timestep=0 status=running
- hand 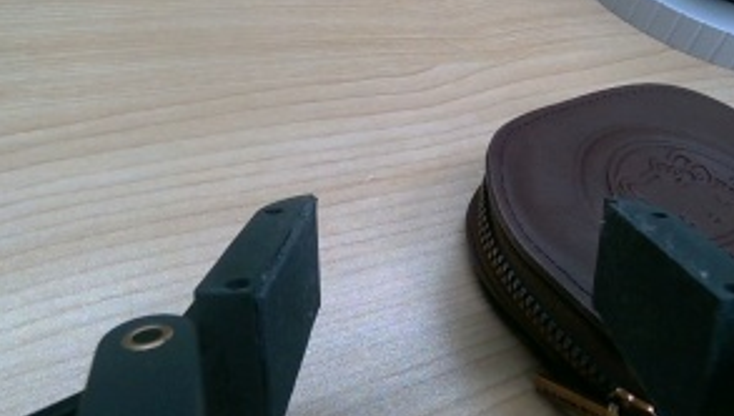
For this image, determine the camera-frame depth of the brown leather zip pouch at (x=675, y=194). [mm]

137

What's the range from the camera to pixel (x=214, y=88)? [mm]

187

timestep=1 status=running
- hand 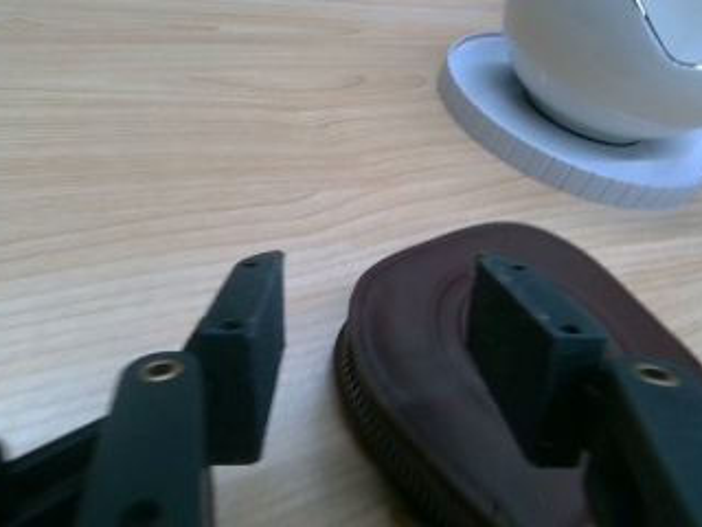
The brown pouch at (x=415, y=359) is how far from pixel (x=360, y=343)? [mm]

15

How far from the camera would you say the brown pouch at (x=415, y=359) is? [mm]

126

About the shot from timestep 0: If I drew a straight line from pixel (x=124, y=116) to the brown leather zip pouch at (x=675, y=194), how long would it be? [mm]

164

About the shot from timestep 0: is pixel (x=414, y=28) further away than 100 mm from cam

yes

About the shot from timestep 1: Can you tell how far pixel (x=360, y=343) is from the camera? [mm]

126

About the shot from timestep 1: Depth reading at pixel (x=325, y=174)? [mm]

214

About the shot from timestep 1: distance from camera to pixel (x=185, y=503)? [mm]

46

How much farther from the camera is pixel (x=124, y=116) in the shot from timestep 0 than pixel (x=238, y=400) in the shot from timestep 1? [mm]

100

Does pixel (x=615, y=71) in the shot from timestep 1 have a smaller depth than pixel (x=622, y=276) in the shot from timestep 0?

no

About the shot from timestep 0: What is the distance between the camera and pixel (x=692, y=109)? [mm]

162

